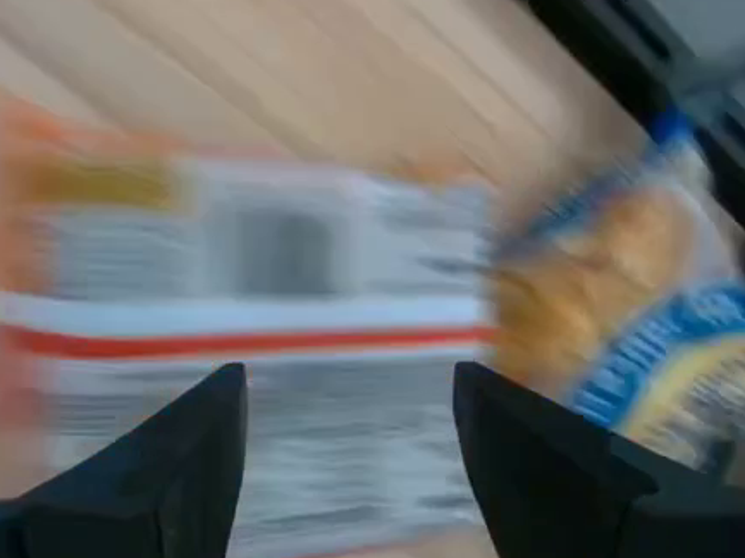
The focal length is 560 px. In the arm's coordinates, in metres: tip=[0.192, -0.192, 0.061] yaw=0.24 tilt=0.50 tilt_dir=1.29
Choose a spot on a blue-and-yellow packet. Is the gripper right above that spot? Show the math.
Blue-and-yellow packet: at (671, 302)
Going straight down, the gripper lands at: (314, 370)
Offset right in the image ≈ 0.117 m
Offset up in the image ≈ 0.018 m
Image right, in the arm's axes = (cos(yaw), sin(yaw)) = (cos(0.24), sin(0.24)) = (0.971, 0.238)
Image up, in the arm's axes = (-sin(yaw), cos(yaw)) = (-0.238, 0.971)
Move = offset right × image right + offset up × image up = 0.117 × (0.971, 0.238) + 0.018 × (-0.238, 0.971) = (0.109, 0.045) m
Target = tip + move = (0.192, -0.192) + (0.109, 0.045) = (0.301, -0.147) m
Distance to move = √(0.109² + 0.045²) = 0.118 m
Lined up (within 0.02 m)? 0.118 ≥ 0.02, so no
